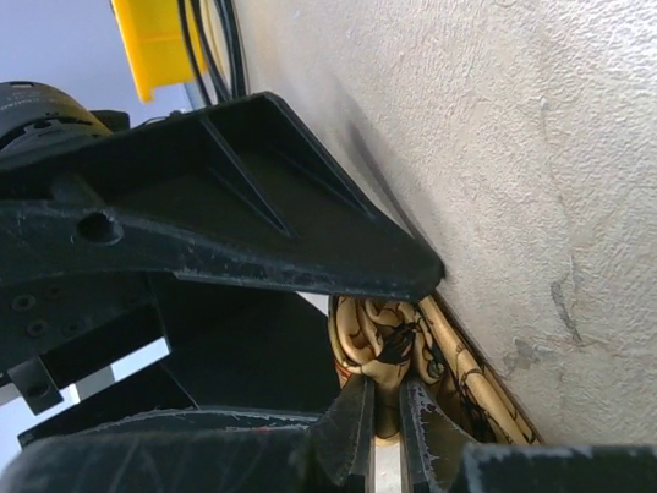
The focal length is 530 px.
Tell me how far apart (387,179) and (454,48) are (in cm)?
5.6

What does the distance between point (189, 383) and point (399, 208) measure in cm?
8.8

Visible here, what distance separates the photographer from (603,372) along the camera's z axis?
8.4 centimetres

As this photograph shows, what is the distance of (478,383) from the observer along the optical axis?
0.121 m

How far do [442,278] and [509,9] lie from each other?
0.229ft

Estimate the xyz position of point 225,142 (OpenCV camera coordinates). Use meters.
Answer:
(-0.028, -0.029, 0.151)

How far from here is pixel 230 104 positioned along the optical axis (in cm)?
15.9

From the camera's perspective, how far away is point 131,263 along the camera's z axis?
0.135m

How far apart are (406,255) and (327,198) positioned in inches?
1.18

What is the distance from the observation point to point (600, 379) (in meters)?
0.085

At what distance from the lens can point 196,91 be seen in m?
0.652

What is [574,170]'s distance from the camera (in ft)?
0.259

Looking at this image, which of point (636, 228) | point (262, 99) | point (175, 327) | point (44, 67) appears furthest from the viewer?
point (44, 67)

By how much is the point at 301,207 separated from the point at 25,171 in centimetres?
6.6

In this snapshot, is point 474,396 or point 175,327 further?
point 175,327

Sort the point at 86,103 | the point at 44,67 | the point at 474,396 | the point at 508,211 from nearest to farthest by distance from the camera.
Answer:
the point at 508,211 < the point at 474,396 < the point at 44,67 < the point at 86,103

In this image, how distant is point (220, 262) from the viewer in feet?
0.435

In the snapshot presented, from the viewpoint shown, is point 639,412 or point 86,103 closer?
point 639,412

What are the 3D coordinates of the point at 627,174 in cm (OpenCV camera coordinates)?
(4.1, -1.0, 6.9)

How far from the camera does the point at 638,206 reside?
6.8 centimetres

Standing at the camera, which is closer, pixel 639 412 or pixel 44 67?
pixel 639 412

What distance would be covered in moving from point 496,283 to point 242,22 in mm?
240

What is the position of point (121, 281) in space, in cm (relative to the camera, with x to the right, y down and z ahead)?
(-6.3, 1.1, 17.3)
